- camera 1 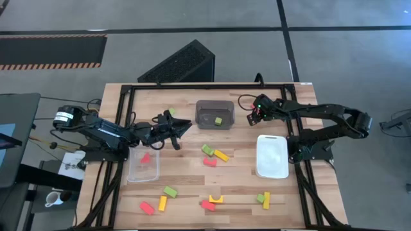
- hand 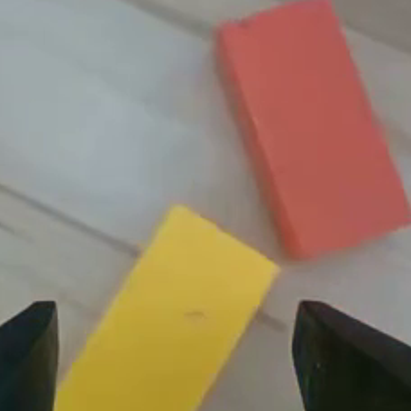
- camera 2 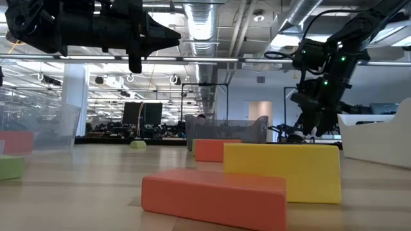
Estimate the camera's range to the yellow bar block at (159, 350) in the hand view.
13.3 centimetres

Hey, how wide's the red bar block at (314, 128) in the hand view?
3.1 centimetres

